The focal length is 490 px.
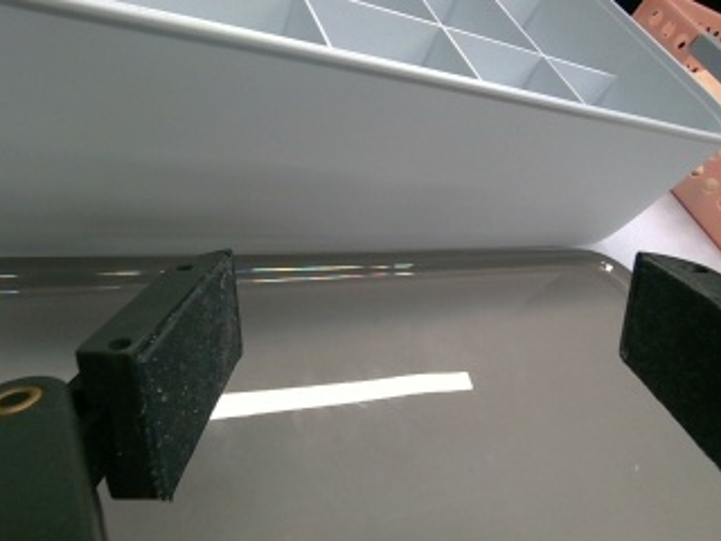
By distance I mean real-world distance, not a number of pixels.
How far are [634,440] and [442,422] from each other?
0.082 metres

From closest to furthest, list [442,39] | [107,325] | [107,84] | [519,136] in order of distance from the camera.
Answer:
[107,325] → [107,84] → [519,136] → [442,39]

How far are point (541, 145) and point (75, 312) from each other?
13.8 cm

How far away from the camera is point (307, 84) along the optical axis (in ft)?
0.338

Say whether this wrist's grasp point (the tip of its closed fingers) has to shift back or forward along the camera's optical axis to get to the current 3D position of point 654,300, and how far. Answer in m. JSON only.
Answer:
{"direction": "back", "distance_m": 0.022}

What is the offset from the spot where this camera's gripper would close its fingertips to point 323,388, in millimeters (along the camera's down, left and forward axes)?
(27, 26, 25)

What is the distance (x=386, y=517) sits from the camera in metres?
0.122

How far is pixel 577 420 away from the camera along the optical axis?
0.550ft

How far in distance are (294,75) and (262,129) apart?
15 mm

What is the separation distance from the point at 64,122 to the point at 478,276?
0.145m

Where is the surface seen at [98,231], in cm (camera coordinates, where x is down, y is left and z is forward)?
(-1.0, 6.5, 12.3)

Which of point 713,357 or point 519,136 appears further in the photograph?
point 519,136

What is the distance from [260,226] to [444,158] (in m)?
0.057

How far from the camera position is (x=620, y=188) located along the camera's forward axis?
0.628 feet

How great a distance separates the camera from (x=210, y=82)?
3.79 inches

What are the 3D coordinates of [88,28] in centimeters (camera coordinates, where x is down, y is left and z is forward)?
(-3.9, 4.4, 8.1)

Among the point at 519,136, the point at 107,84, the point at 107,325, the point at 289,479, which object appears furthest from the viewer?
the point at 519,136

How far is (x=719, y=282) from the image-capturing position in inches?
3.25

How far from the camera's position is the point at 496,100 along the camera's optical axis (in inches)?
4.90

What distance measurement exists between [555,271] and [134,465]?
0.191m

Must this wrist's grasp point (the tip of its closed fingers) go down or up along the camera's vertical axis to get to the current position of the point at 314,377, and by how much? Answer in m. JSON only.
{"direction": "down", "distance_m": 0.024}

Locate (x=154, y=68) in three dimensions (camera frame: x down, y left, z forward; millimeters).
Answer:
(-37, 37, 90)

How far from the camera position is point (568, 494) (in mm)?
147

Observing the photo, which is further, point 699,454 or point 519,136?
point 699,454

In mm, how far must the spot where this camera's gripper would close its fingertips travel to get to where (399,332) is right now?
50

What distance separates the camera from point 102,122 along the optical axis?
0.097 metres
